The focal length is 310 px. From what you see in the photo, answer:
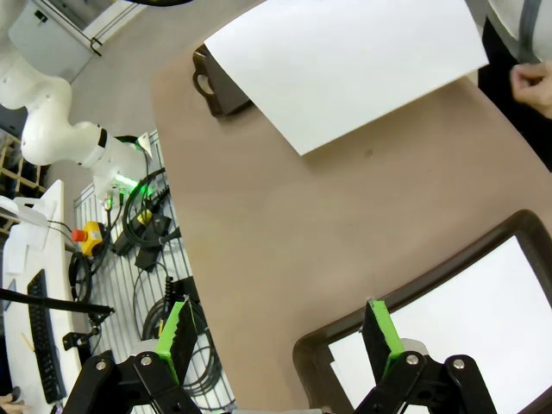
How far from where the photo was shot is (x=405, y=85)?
32.5cm

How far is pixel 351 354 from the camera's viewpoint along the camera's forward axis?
0.38 metres

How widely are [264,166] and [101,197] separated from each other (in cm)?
55.8

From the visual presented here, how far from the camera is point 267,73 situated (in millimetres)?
328

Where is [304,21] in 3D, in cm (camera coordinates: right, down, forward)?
(2.9, -21.3, 29.4)

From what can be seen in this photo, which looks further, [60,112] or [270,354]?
[60,112]

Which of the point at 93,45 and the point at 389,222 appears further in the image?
the point at 93,45

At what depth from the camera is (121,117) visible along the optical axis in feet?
7.83

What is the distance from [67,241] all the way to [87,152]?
40.5 centimetres

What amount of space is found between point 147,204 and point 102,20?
4.03 metres

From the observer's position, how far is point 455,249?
37.7 cm

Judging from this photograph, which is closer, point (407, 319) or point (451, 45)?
point (451, 45)

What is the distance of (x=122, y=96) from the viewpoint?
252.5 centimetres

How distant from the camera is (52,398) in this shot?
2.191 ft

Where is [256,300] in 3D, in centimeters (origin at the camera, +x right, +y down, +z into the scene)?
(-3.2, 12.9, 46.4)

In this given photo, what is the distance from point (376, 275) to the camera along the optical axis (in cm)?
40.9

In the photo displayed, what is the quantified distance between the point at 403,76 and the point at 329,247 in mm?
256
